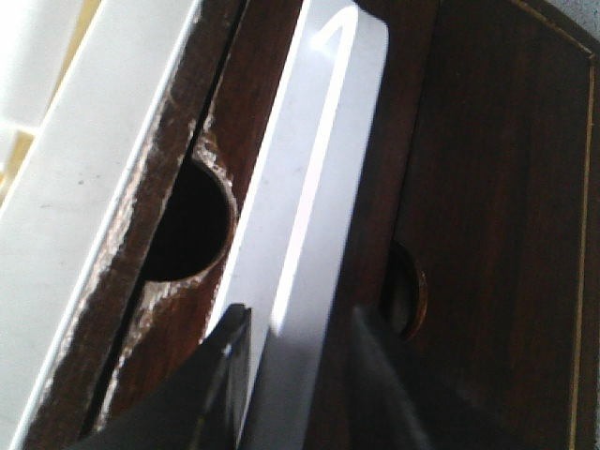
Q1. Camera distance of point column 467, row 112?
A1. 0.202 metres

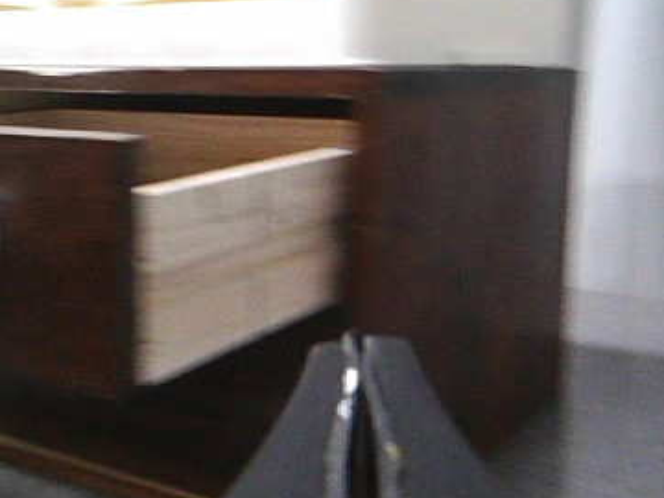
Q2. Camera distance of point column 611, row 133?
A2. 0.818 metres

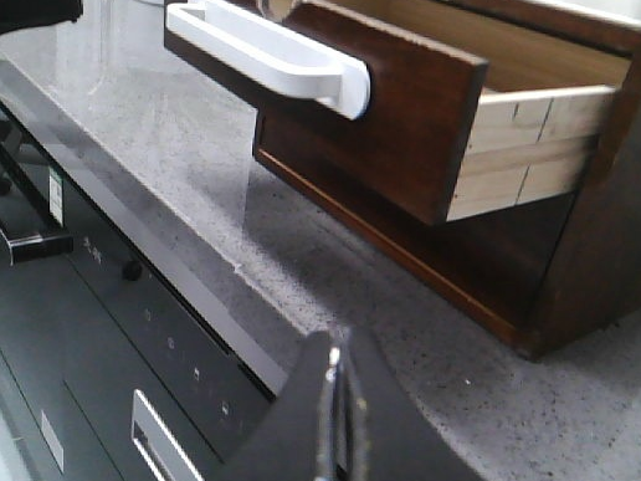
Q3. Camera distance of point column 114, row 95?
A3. 0.725 metres

